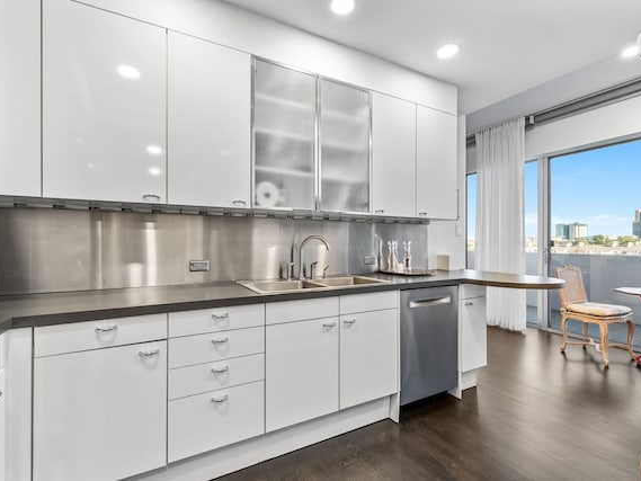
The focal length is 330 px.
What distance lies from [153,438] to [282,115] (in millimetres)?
1962

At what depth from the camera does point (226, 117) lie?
2.06 metres

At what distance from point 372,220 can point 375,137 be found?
70cm

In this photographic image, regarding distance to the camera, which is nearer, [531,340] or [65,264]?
[65,264]

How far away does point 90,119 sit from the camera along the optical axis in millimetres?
1706

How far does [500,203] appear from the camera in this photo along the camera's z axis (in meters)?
4.55

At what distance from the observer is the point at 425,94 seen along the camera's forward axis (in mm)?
2917

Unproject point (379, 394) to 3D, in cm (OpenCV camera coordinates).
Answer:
(39, 102, 221)

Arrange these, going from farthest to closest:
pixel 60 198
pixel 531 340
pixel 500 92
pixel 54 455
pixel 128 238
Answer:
pixel 531 340 → pixel 500 92 → pixel 128 238 → pixel 60 198 → pixel 54 455

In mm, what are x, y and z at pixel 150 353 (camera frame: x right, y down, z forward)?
(-782, 518, 1535)

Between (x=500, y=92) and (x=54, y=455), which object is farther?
(x=500, y=92)

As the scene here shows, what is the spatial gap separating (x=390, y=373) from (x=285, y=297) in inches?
37.9

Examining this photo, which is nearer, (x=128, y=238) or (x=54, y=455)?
(x=54, y=455)

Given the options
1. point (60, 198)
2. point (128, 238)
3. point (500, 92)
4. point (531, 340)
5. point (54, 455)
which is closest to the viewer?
point (54, 455)

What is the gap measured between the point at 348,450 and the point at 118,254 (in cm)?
179

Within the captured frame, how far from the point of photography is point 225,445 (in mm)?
1725

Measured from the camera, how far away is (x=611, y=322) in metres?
3.24

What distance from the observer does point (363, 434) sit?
7.01 feet

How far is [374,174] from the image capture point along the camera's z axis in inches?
104

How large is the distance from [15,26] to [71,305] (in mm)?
1322

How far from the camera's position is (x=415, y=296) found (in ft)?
7.68

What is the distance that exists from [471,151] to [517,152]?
0.91m

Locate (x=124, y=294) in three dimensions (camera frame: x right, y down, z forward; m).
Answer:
(-1.05, 0.29, 1.80)
